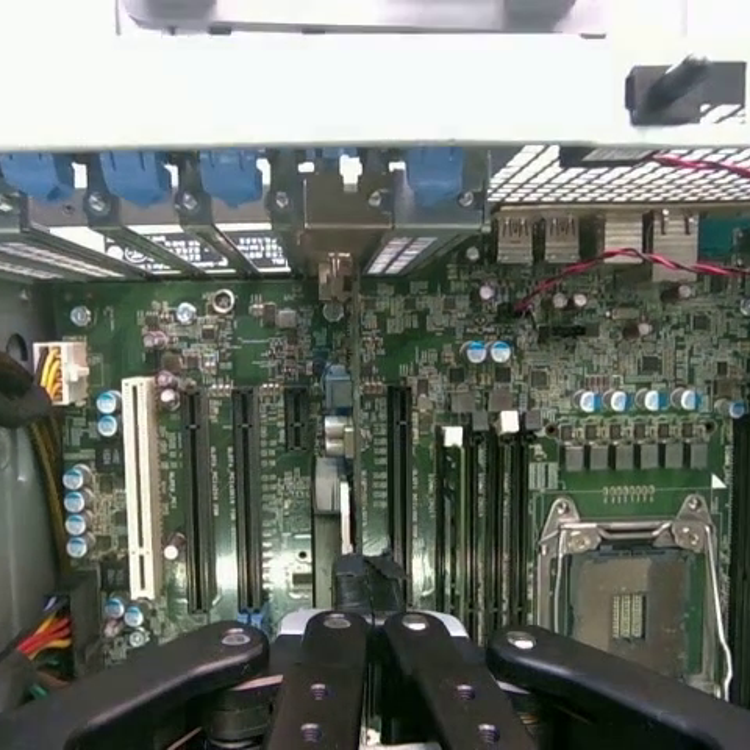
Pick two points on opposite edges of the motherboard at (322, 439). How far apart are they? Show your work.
Actual size ≈ 27.4 cm
Endpoints: (64, 426), (735, 462)
Size in the image = √((735 − 64)² + (462 − 426)²) = 672 px
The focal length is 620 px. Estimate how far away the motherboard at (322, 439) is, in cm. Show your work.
Depth = focal length × actual size ÷ size in the image = 620 × 27.4 ÷ 672 = 25.3 cm
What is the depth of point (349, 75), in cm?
9.4
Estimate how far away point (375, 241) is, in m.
0.159
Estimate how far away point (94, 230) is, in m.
0.139
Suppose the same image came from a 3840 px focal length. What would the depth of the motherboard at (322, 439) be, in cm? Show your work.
Depth = focal length × actual size ÷ size in the image = 3840 × 27.4 ÷ 672 = 156.6 cm
